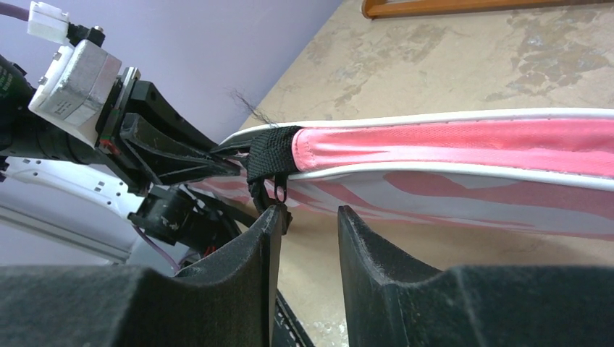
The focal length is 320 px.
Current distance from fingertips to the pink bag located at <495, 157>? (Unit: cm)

~8.1 centimetres

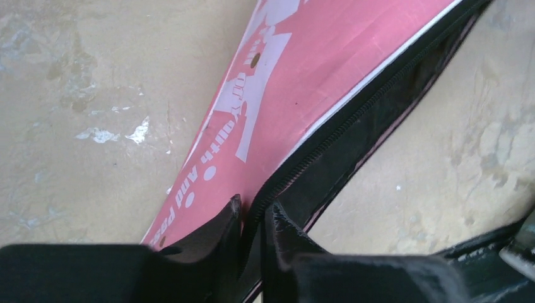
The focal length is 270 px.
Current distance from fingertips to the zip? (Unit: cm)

~2.6 centimetres

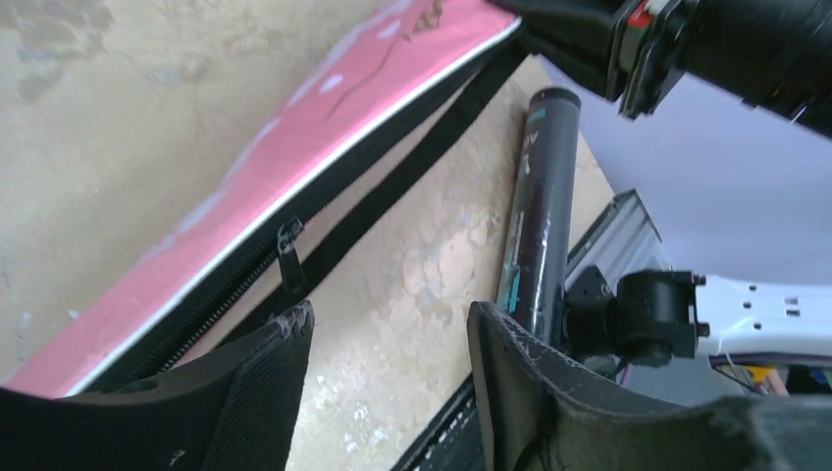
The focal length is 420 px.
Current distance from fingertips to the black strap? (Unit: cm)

~16.3 centimetres

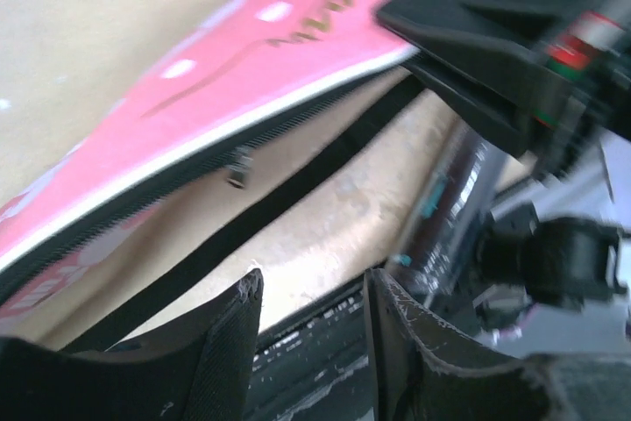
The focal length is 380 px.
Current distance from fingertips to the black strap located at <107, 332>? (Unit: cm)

~21.3 centimetres

